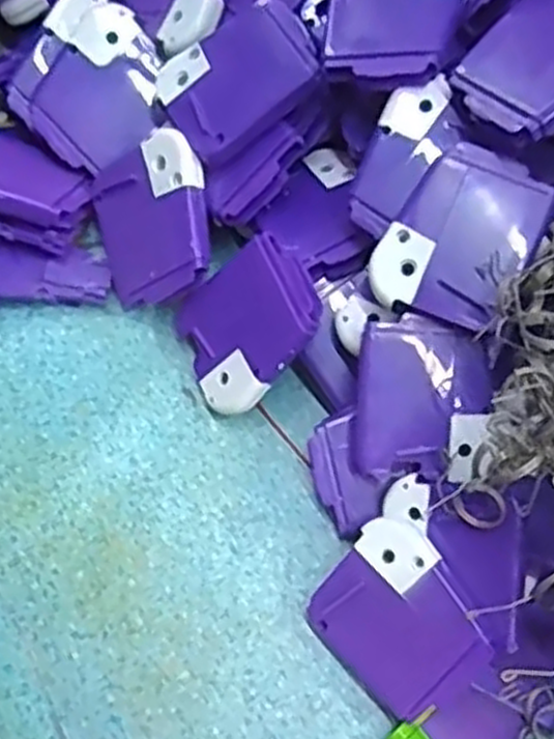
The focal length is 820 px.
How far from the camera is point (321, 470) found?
1.034 ft

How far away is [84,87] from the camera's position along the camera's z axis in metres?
0.364

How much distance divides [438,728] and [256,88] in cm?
24.8

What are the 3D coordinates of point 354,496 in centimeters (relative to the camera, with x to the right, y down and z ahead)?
(3.0, 4.9, 31.3)

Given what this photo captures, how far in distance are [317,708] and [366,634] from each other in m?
0.035

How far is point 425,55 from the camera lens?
12.24 inches

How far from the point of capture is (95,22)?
363 millimetres

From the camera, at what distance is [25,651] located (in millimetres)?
300

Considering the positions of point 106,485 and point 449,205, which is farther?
point 106,485

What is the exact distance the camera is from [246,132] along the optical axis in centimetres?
33.1

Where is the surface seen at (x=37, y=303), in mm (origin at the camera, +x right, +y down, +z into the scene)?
(-101, -27, 357)

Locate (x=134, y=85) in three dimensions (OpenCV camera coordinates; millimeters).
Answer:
(-59, -117, 361)

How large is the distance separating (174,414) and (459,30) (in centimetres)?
18.1

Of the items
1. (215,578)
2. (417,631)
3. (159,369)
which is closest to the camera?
(417,631)

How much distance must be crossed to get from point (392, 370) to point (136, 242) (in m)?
0.123

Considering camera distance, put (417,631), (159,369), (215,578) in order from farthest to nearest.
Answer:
(159,369) > (215,578) > (417,631)

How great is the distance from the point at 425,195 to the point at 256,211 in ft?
0.241

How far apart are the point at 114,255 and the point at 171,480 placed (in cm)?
9.9

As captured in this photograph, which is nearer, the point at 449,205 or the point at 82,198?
the point at 449,205

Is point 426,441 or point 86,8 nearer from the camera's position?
point 426,441

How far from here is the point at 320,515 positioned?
0.323 metres

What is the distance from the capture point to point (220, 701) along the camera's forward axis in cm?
29.3

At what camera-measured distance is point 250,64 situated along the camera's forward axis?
33.5 centimetres
